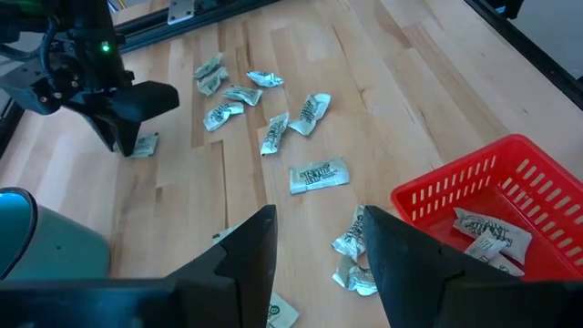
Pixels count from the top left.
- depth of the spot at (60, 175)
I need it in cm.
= 39.8
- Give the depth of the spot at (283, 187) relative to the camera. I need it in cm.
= 30.9
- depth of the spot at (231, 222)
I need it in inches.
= 11.8
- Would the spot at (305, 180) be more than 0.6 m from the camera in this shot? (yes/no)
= no
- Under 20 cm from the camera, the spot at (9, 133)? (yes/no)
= no
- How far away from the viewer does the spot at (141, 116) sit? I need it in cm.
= 29.7
